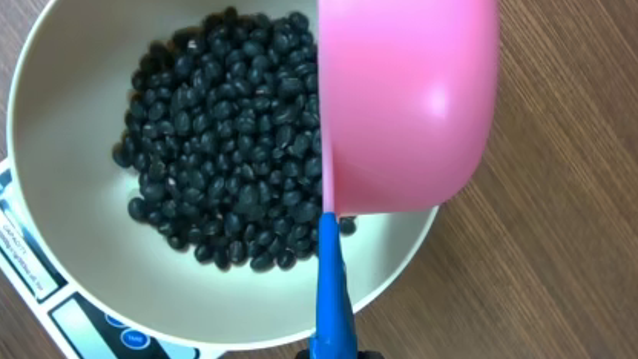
Input: Please tell me the depth of the point at column 585, row 80 as seen from the camera. Use cm.
Output: Its depth is about 30 cm.
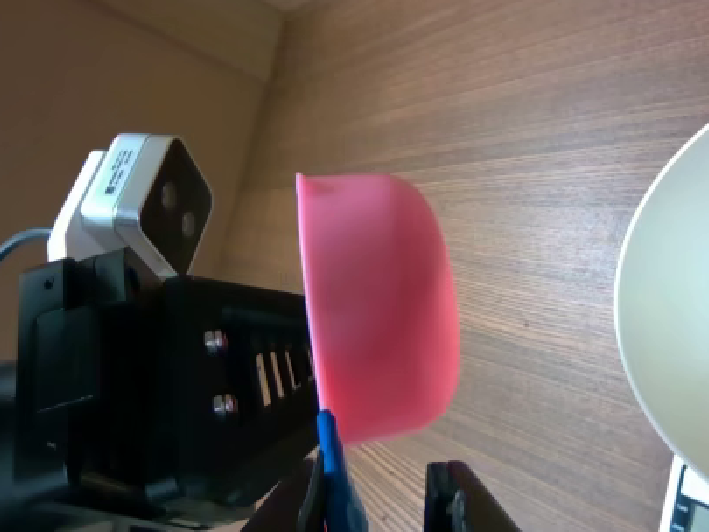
Input: Please tell me the depth of the point at column 28, row 175 as seen from the camera. Use cm.
Output: Its depth is about 72 cm.
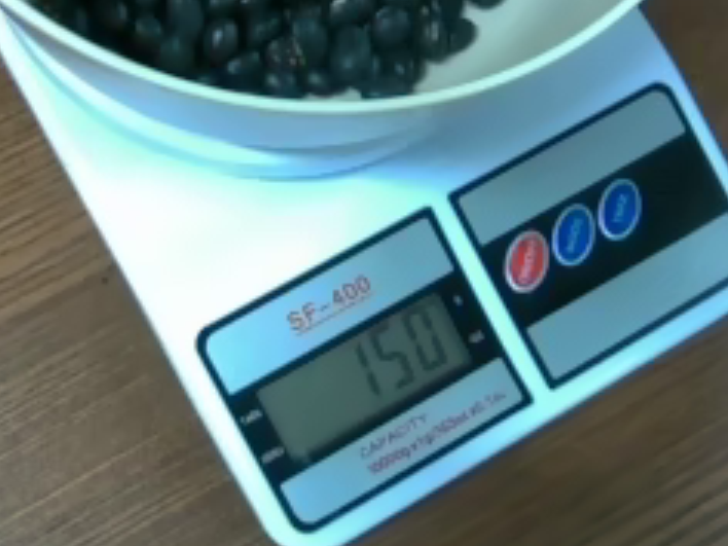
Input: Please tell me the depth of the point at column 13, row 316 as seen from the camera. Use cm.
Output: Its depth is about 25 cm.
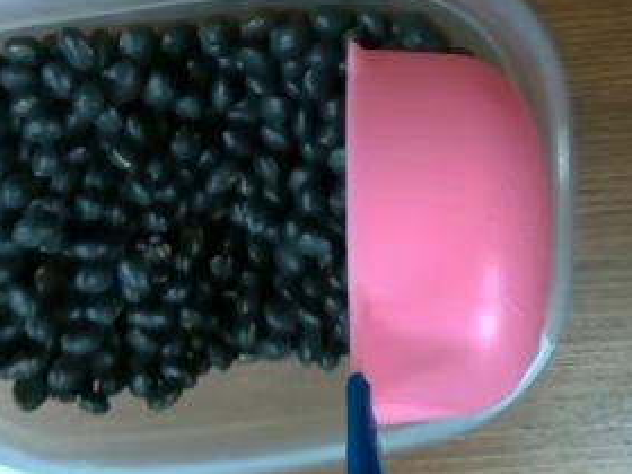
Input: Please tell me the depth of the point at column 21, row 308 as seen from the camera. Use cm.
Output: Its depth is about 18 cm.
